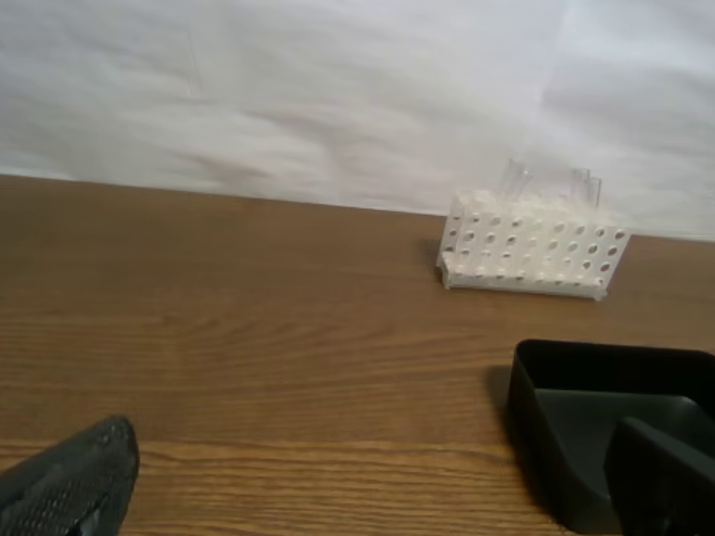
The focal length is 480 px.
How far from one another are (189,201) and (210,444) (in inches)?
14.60

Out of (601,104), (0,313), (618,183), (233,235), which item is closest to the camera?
(0,313)

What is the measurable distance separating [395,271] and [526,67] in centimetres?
29.7

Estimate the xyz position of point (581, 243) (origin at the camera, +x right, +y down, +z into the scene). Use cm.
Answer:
(22.6, -2.5, 48.0)

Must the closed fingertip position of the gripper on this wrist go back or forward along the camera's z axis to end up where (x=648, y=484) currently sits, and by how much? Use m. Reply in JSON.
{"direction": "back", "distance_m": 0.018}

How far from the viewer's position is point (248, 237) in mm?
540

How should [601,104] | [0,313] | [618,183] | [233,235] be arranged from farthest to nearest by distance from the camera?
[618,183] → [601,104] → [233,235] → [0,313]

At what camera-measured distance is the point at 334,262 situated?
0.514 m

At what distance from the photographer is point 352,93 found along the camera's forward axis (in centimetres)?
57.3

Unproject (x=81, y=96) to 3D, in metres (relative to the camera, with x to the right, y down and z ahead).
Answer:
(-0.318, -0.198, 0.558)

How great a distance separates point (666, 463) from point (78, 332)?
0.399 meters

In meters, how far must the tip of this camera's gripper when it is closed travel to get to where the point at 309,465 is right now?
0.220

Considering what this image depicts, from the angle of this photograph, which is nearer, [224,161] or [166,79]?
[166,79]

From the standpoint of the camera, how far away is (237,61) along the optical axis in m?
0.549

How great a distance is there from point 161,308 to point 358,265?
20.1cm

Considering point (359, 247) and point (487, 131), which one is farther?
point (487, 131)

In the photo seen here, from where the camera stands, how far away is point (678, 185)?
661mm

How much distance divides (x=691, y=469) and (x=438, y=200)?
594 mm

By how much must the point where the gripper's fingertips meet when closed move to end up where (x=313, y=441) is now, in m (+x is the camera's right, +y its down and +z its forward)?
(-0.031, 0.076, 0.217)

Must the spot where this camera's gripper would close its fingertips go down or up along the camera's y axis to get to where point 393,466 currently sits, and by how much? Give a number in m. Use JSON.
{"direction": "down", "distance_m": 0.090}

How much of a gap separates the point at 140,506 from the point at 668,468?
0.269m

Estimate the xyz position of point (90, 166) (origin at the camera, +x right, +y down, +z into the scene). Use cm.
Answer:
(-33.1, -12.6, 60.1)

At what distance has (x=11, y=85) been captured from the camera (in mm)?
549

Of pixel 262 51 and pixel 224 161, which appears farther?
pixel 224 161

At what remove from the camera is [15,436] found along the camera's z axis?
0.290 meters

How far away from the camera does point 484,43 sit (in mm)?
554

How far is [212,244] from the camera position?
516mm
